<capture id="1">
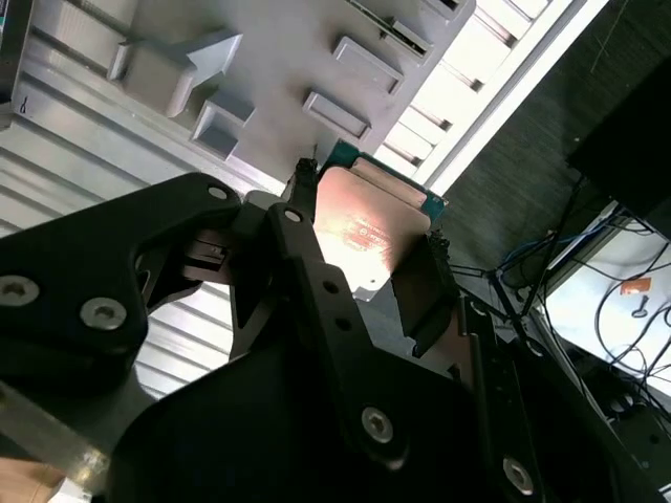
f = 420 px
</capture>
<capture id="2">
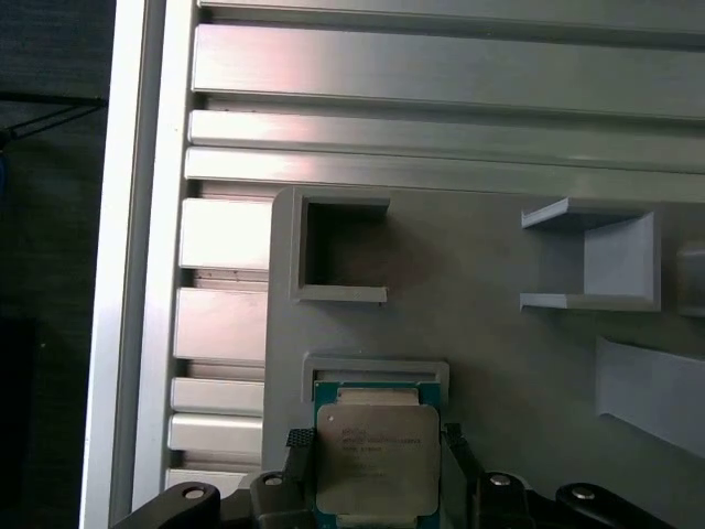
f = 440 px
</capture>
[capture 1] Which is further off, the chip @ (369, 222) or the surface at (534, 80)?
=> The surface at (534, 80).
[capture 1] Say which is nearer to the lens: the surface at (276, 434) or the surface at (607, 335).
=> The surface at (276, 434).
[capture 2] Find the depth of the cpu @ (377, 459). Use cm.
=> 14.7 centimeters.
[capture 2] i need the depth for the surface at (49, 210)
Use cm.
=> 105.5 centimeters.
